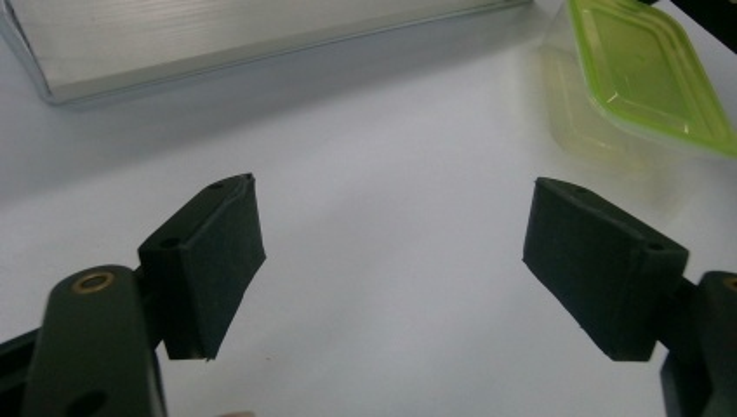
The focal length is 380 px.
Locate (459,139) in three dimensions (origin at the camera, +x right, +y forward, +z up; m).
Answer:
(0.060, 0.248, 0.045)

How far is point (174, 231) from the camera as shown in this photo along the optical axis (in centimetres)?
7.5

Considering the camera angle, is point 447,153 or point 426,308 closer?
point 426,308

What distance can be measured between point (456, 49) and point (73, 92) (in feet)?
0.818

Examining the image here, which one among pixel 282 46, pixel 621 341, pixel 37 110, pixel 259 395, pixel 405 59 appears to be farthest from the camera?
pixel 405 59

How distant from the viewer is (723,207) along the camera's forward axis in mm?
291

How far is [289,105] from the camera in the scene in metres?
0.223

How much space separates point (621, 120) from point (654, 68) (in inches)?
3.30

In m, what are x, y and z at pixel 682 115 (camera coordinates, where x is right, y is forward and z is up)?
(0.207, 0.247, 0.062)

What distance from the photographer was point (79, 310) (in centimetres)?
6.2

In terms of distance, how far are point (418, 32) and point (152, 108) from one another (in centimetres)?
19.7

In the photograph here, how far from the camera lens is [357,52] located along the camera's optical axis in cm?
26.1

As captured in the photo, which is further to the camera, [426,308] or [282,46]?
[282,46]

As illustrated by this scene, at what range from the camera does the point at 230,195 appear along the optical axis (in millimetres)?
90

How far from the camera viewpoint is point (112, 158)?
0.179 meters

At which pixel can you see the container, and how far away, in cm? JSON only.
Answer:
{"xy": [644, 70], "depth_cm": 26.6}

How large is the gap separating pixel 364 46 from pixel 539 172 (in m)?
0.150

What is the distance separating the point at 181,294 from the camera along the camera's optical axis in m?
0.073
